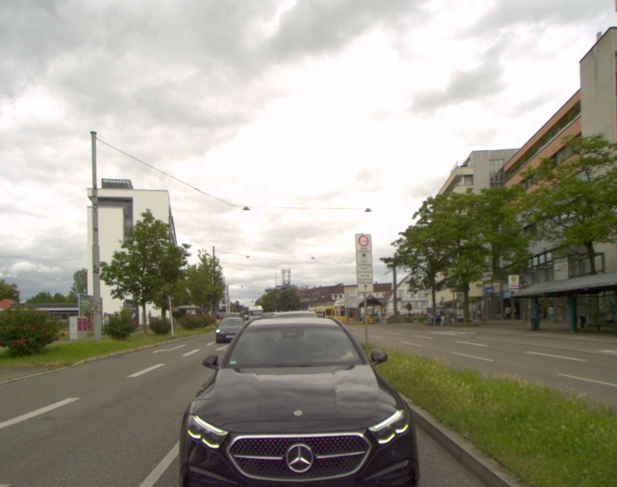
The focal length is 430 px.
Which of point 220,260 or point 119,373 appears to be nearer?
point 119,373

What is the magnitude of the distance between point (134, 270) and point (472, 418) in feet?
95.9

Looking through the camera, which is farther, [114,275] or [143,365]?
[114,275]

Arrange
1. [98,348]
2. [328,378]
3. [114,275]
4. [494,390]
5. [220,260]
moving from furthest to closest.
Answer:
1. [220,260]
2. [114,275]
3. [98,348]
4. [494,390]
5. [328,378]

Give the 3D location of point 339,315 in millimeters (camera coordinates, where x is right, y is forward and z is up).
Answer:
(5460, 74185, -12976)

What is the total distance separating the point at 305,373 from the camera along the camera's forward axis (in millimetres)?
5001

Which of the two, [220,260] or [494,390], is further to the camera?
[220,260]

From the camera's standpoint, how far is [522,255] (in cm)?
3636

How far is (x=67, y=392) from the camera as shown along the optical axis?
30.3ft

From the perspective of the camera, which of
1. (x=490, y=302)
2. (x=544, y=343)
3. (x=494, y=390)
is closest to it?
(x=494, y=390)

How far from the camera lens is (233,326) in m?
24.5

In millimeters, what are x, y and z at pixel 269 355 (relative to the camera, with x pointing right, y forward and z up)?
(-581, 6138, -1676)

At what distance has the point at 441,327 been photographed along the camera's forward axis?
128 feet

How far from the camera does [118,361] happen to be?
15.8m

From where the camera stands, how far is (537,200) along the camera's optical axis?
31.3m

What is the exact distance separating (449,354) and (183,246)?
20.3m

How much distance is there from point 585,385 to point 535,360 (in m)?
5.17

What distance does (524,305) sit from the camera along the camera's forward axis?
5193cm

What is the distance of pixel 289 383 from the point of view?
3978 millimetres

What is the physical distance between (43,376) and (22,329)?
3.73m

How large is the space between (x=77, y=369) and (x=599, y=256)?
4187 cm

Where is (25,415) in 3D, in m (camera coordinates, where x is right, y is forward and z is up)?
(-5.11, 7.03, -3.07)

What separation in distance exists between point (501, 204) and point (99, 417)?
124 ft
